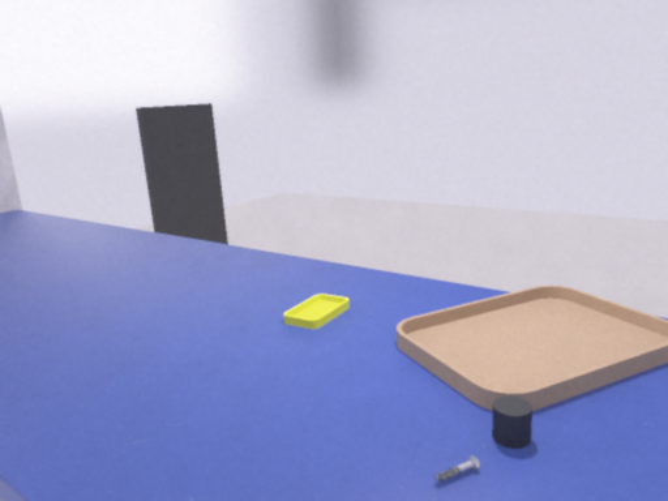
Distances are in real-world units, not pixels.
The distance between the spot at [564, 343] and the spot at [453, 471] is 26.5 cm.
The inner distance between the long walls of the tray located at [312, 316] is 4.6 cm.
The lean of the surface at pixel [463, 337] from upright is 90 deg.
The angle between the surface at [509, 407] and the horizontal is 1 deg.
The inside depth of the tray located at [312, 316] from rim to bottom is 0.8 cm.
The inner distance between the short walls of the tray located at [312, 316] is 8.1 cm.
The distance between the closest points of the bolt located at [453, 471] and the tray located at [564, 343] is 8.0 cm.
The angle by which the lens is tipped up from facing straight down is 75 deg.
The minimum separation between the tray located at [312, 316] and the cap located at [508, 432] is 28.4 cm.
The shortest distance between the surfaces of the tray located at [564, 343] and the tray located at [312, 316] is 10.5 cm.
